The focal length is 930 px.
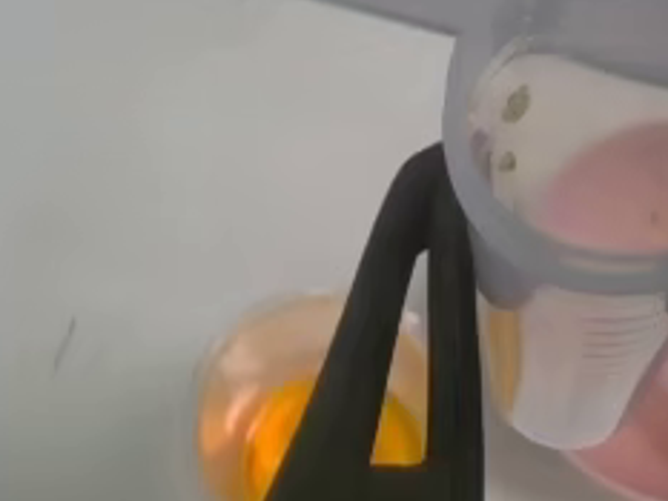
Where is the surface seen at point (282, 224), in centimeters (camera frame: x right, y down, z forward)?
(-2.0, -1.2, 41.6)

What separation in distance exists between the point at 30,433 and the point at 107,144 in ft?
0.41

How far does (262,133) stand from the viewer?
43.2cm

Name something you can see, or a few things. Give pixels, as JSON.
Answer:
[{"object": "clear ribbed test tube", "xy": [617, 239]}]

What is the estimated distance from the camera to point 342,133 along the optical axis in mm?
432

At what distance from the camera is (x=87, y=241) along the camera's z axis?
414 millimetres

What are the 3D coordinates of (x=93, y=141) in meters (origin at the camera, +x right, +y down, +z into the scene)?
(-0.102, -0.048, 0.431)

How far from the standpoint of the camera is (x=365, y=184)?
423 millimetres

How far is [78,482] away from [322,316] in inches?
4.34

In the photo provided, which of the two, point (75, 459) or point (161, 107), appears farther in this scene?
point (161, 107)

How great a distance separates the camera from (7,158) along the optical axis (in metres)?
0.43

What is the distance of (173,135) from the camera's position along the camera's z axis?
0.43m

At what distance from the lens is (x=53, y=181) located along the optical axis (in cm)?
42.4

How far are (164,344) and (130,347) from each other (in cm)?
1.3

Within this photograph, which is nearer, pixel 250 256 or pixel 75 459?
pixel 75 459

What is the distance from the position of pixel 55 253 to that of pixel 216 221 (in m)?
0.07

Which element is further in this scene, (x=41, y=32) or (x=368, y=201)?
(x=41, y=32)

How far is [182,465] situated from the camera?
378 millimetres
